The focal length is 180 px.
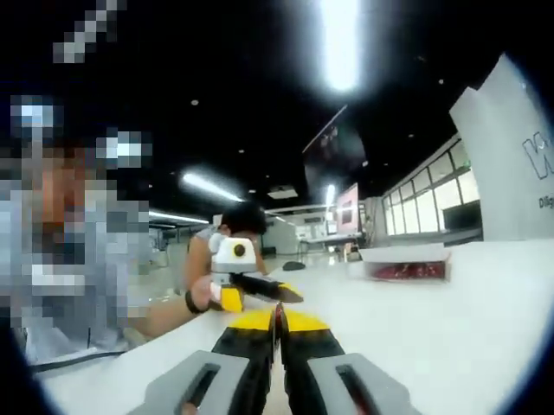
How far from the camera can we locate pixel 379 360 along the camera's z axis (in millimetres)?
119

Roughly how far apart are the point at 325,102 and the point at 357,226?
76.42 inches

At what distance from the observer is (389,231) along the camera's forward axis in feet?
15.491

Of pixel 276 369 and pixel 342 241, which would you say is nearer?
pixel 276 369

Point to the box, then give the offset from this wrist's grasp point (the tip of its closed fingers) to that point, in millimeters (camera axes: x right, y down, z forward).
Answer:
(405, 262), offset (306, 38, 239)

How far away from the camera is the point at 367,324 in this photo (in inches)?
7.95

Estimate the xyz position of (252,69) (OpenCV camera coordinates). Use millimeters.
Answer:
(-262, -1613, 1371)

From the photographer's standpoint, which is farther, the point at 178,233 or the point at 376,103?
the point at 178,233

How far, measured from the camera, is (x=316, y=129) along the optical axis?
97.81 inches

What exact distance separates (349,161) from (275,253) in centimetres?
427.1

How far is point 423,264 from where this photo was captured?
1.066 feet

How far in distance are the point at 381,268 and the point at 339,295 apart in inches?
6.54

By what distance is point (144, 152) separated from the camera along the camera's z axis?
7.610 ft

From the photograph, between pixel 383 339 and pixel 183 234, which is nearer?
pixel 383 339

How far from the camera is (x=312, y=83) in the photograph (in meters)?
1.604

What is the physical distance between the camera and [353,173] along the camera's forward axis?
79.5 centimetres

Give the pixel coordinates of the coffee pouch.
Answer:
[279, 316]

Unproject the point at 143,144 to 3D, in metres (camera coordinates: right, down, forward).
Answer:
(-2.143, -1.282, 2.128)

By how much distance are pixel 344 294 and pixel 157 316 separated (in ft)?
1.352
